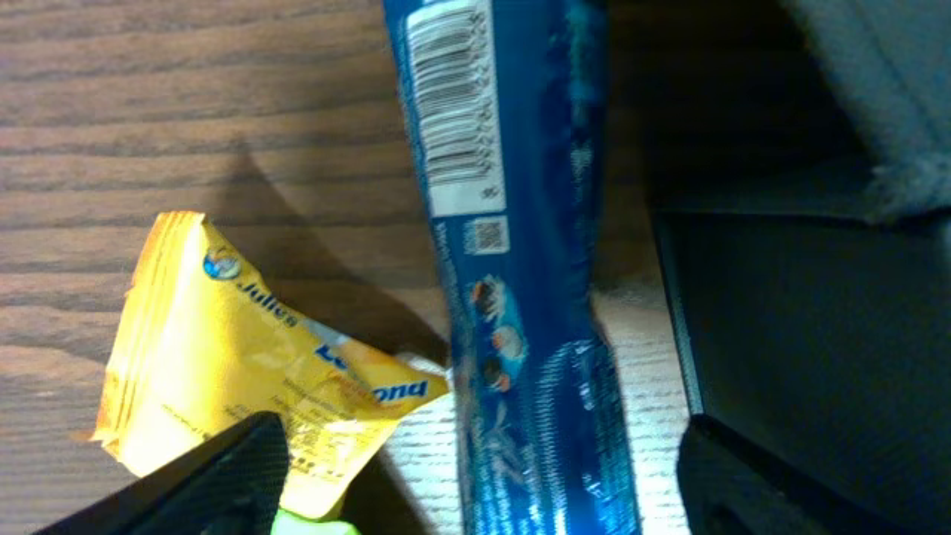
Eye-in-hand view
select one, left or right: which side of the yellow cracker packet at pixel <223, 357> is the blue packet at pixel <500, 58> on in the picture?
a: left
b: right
b: right
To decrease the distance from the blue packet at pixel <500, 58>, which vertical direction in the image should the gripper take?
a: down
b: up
b: up
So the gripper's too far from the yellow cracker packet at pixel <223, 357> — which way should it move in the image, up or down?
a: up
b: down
a: up
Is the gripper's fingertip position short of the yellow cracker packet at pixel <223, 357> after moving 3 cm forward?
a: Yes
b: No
b: No
